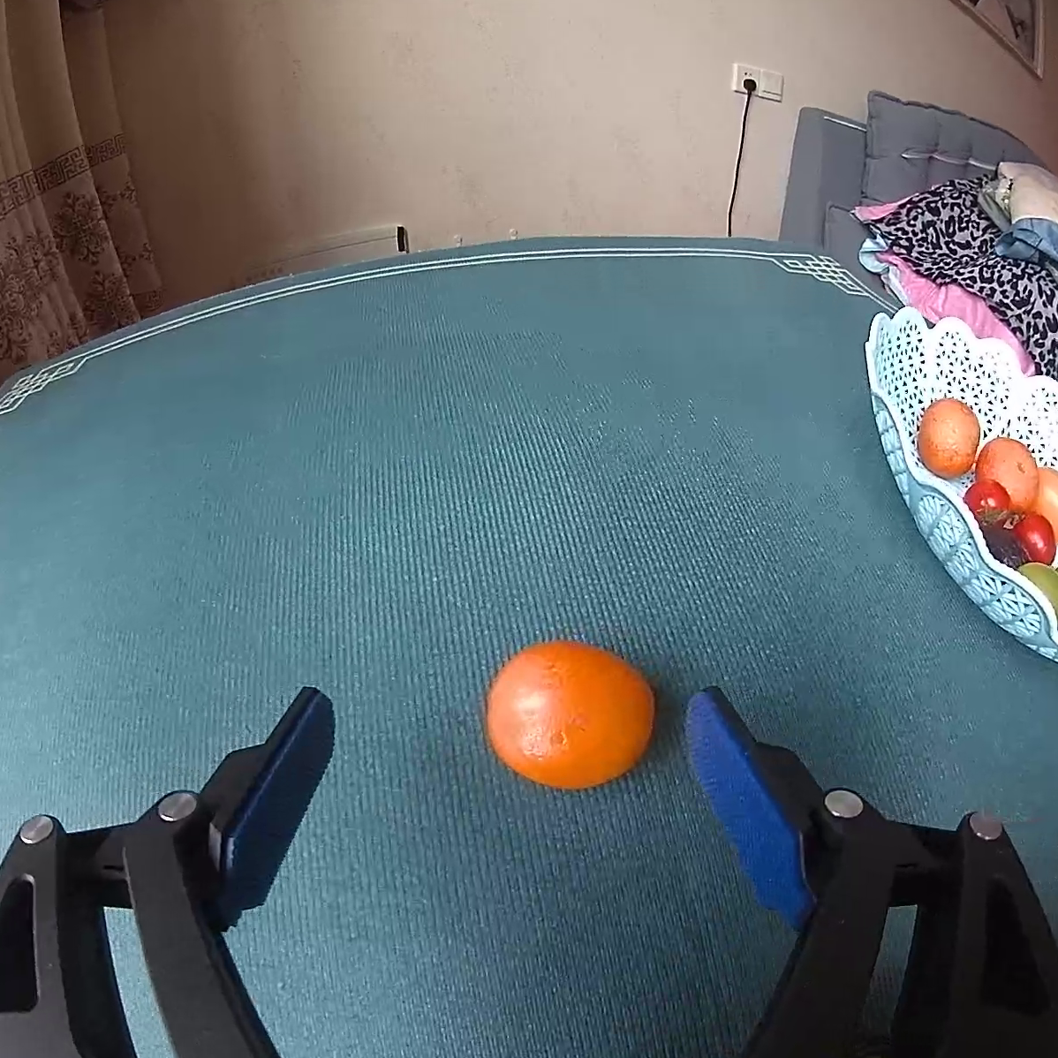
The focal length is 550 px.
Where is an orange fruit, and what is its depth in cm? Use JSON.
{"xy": [568, 709], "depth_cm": 12.0}
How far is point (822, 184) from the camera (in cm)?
106.4
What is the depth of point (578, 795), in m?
0.136
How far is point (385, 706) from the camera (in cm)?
15.1
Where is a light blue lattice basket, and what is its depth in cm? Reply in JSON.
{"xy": [917, 363], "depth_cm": 21.3}
